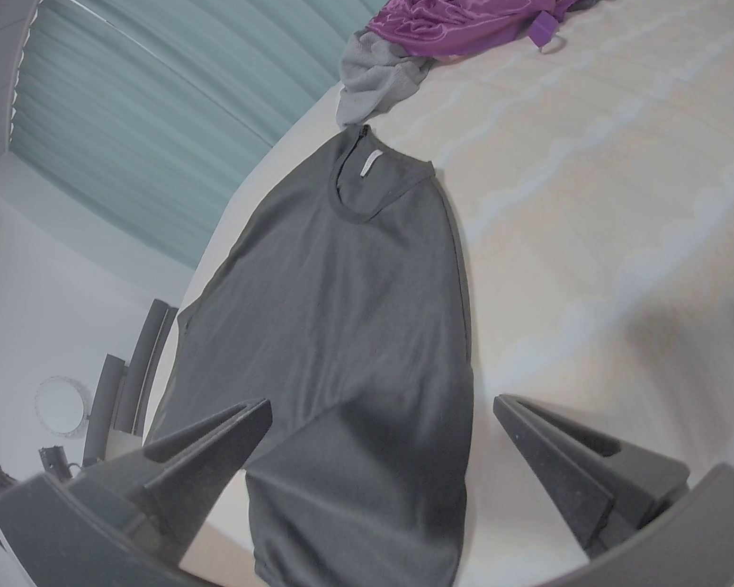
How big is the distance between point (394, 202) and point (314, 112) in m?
0.90

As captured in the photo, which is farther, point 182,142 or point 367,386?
point 182,142

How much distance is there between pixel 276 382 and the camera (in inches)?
7.19

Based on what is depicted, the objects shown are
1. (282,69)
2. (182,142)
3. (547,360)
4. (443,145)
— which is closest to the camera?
(547,360)

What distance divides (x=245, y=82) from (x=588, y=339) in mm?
1789

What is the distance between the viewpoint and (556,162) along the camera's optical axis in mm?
102

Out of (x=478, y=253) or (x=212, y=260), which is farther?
(x=212, y=260)

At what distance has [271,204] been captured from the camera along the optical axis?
0.35m

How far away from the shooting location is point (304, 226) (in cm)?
26.5

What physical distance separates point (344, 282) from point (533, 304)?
0.394 feet

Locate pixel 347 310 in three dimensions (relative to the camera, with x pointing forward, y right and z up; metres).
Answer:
(0.159, -0.013, -0.011)

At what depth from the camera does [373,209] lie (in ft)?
0.61

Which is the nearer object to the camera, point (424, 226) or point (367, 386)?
point (367, 386)

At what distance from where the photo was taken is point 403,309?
13.0 cm

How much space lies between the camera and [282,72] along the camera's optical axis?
3.491 feet

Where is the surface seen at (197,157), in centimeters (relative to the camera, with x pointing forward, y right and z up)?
(136.5, -120.5, 93.1)

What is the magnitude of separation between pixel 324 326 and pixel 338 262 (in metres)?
0.05

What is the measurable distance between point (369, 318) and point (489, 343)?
0.228 feet

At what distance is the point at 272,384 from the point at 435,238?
0.540 ft

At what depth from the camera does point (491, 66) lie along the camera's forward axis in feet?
0.58

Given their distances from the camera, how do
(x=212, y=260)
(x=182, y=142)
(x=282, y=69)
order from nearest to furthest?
(x=212, y=260) < (x=282, y=69) < (x=182, y=142)

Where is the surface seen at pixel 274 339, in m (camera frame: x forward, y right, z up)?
(0.211, -0.083, -0.041)

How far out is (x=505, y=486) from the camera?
0.07m
